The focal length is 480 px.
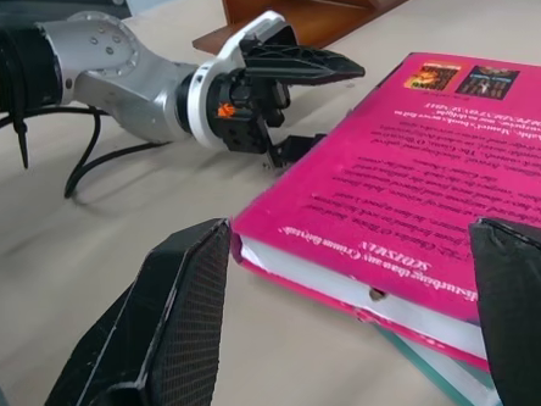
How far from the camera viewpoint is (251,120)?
318 millimetres

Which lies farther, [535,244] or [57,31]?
[57,31]

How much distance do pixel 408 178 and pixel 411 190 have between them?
11 millimetres

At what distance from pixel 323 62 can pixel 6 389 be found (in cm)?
25.5

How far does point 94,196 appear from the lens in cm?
39.0

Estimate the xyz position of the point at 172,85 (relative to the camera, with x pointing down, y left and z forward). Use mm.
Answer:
(-84, 70, 348)

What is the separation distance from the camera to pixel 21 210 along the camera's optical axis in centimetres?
39.8

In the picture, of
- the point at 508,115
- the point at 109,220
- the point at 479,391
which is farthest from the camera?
the point at 109,220

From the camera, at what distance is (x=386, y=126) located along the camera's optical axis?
298 millimetres

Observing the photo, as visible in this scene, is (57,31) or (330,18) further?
(330,18)

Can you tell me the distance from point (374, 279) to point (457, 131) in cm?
11.9

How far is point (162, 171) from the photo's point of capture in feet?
1.30

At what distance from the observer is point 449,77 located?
1.067 feet

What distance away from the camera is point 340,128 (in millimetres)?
309

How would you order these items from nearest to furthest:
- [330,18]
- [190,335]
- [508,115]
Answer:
[190,335] < [508,115] < [330,18]

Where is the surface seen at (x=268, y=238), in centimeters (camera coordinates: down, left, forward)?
(1.8, 0.1, 24.4)

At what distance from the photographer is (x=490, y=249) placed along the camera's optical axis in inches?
3.56

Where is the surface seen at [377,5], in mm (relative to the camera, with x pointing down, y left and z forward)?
(-245, -132, 579)

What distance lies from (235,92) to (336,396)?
199 mm

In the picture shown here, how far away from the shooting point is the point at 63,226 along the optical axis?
370 millimetres

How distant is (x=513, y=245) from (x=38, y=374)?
0.27m

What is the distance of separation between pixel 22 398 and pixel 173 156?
0.21m

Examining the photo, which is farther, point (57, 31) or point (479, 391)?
point (57, 31)
